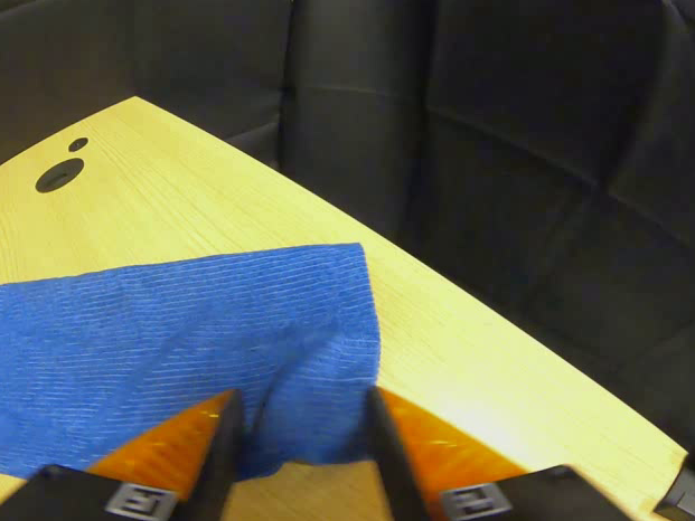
How far away does the point at x=190, y=3 sit from the point where this was shot?
Answer:
around 32.3 cm
Tell me if the point at x=209, y=310 is farther away than the point at x=595, y=176. (Y/N)
Answer:
N
Depth check: is the point at x=163, y=75 in front of the point at x=270, y=172 from the camera's point of view? (Y/N)
Answer:
N
distance camera the point at x=147, y=190
Answer:
around 21.3 cm
What distance separates the point at x=190, y=3 from the point at x=147, y=190?
Answer:
around 36.0 cm
Depth reading at the point at x=407, y=167?
Answer:
around 63.5 cm
Give me the direct distance from the point at x=407, y=167 to the point at x=270, y=172.
Answer:
around 45.6 cm
